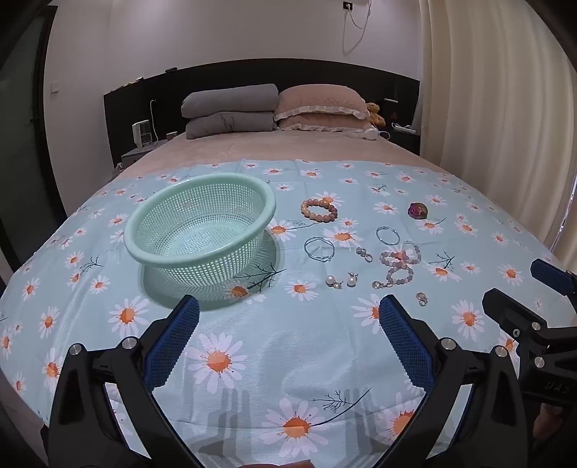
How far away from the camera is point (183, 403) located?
137mm

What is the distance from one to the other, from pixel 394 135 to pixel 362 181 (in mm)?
1304

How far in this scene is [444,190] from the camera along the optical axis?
533mm

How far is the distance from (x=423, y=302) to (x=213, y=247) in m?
0.254

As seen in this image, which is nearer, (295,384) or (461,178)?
(295,384)

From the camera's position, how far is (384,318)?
10.1 centimetres

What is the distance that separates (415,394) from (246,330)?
0.184 metres

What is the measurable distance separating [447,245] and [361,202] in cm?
20.3

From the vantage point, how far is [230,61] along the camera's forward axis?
1326mm

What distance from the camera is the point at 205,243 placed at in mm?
321

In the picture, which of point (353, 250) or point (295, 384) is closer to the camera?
point (295, 384)

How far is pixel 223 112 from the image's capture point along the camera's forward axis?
121.4cm

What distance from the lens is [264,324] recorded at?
0.216 m

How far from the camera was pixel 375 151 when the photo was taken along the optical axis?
90.1cm

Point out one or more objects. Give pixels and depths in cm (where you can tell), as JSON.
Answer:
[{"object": "mint green mesh basket", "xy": [202, 230]}, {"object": "orange bead bracelet", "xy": [319, 210]}, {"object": "daisy-print cloth", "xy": [288, 360], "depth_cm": 18.4}, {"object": "iridescent ornament", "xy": [417, 210], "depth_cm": 40.5}, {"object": "pink bead strand", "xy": [400, 262]}, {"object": "dark headboard", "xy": [396, 86], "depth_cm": 150.4}]

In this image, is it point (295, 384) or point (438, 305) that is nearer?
point (295, 384)

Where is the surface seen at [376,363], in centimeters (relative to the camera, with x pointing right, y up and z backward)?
(8.5, -12.5, -17.7)

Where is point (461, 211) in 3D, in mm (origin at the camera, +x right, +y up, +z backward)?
(430, 57, -429)
